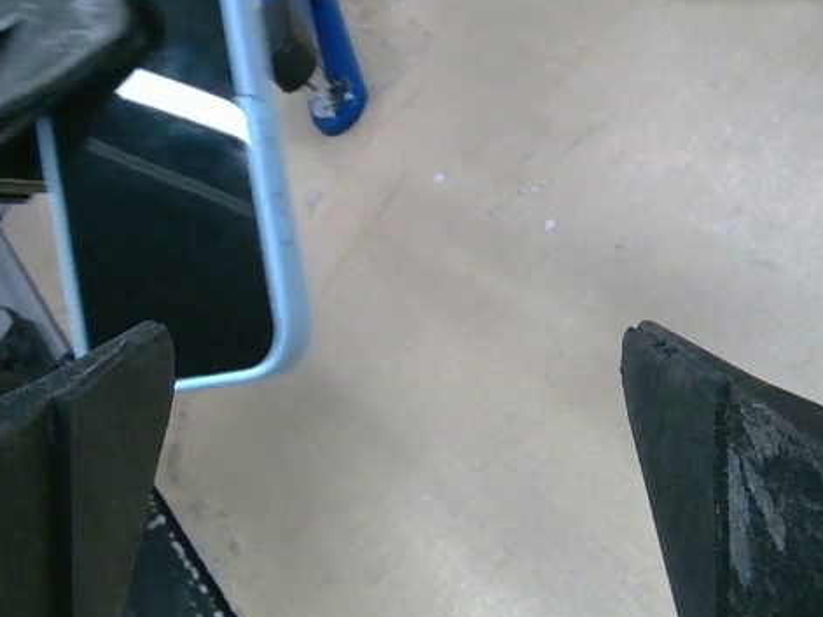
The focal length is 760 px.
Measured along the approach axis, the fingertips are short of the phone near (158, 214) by 5.1 centimeters.
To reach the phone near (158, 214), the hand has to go left.
